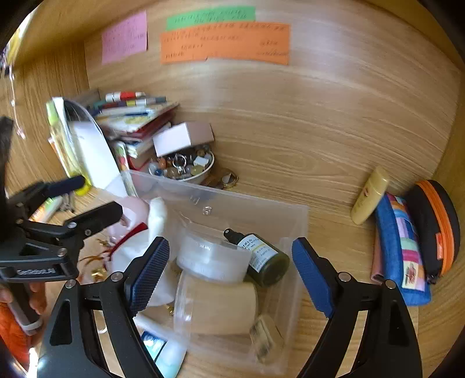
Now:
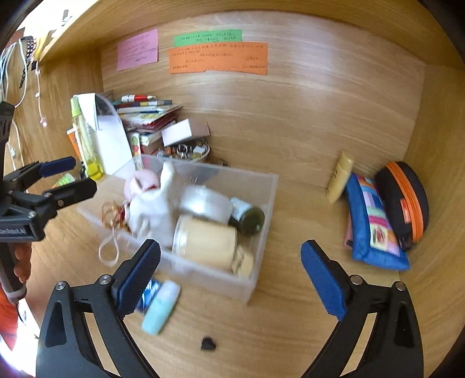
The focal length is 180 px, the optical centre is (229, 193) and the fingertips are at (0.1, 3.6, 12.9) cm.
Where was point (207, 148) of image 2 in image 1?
[212, 158]
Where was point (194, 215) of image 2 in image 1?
[199, 277]
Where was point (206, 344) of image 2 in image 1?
out of view
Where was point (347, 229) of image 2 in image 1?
[375, 259]
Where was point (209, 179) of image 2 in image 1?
[215, 198]
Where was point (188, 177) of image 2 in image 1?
[188, 198]
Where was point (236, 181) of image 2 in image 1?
[251, 210]
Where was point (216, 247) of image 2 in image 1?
[231, 317]
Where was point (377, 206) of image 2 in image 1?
[410, 235]
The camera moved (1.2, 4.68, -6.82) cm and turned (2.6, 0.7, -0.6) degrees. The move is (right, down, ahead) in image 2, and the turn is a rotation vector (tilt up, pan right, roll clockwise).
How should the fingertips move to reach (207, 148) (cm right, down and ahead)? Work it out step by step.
Same point in image 1: (212, 158)
Lens distortion: small
With the camera's turn undone = (212, 158) rotated by (-2.6, -0.7, 0.6) degrees = (210, 166)
Parallax in y = 166 − 148 = 18 px
Pixels from centre = 166 − 193 = -27 px
Depth = (focal length × move down − pixels from centre × move ahead) ÷ parallax = (180 × 4.68 − (-27) × (-6.82)) ÷ 18 = (842.4 − 184.14) ÷ 18 = 658.26 ÷ 18 = 36.6 cm
Right of the camera ≈ -4.5 cm
Down from the camera ≈ -9.3 cm
Offset = (right, down, depth) − fingertips = (-4.5, -9.3, 36.6) − (0.1, 3.6, 12.9) = (-4.6, -12.9, 23.7) cm
Between the fingers? no
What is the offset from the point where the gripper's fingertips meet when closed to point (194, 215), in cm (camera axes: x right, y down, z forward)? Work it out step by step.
Same point in image 1: (199, 277)
Lens distortion: small
With the camera's turn undone = (199, 277) rotated by (-2.6, -0.7, 0.6) degrees = (195, 287)
Parallax in y = 287 − 215 = 72 px
Pixels from centre = 287 − 193 = 94 px
Depth = (focal length × move down − pixels from centre × move ahead) ÷ parallax = (180 × 4.68 − 94 × (-6.82)) ÷ 72 = (842.4 − (-641.08)) ÷ 72 = 1483.48 ÷ 72 = 20.6 cm
Right of the camera = (x − centre x) × depth ÷ focal length = (194 − 229) × 20.6 ÷ 180 = -4.0 cm
Down from the camera = (y − centre y) × depth ÷ focal length = (215 − 193) × 20.6 ÷ 180 = 2.5 cm
Offset = (right, down, depth) − fingertips = (-4.0, 2.5, 20.6) − (0.1, 3.6, 12.9) = (-4.1, -1.1, 7.7) cm
Between the fingers? no
